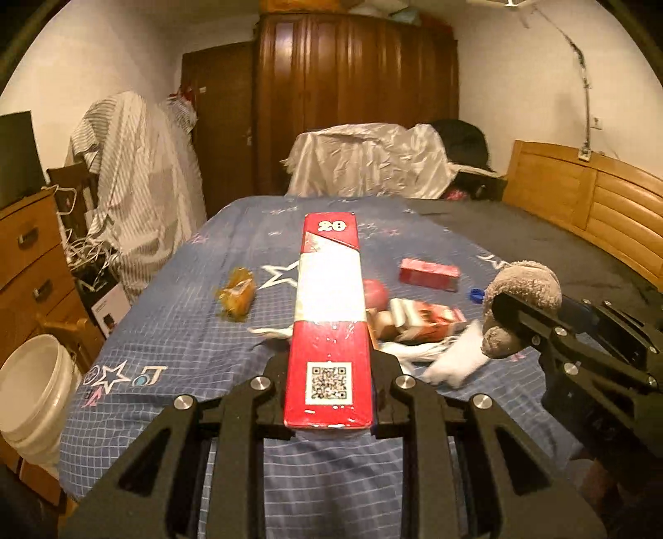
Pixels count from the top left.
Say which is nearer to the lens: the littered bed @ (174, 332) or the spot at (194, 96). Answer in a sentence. The nearer to the camera, of the littered bed @ (174, 332) and the spot at (194, 96), is the littered bed @ (174, 332).
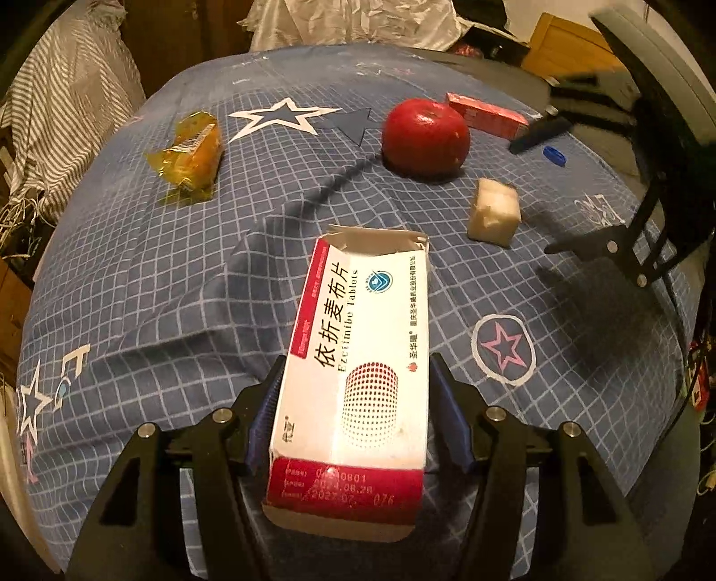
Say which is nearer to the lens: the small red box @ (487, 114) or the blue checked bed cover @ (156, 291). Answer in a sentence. The nearer to the camera, of the small red box @ (487, 114) and the blue checked bed cover @ (156, 291), is the blue checked bed cover.
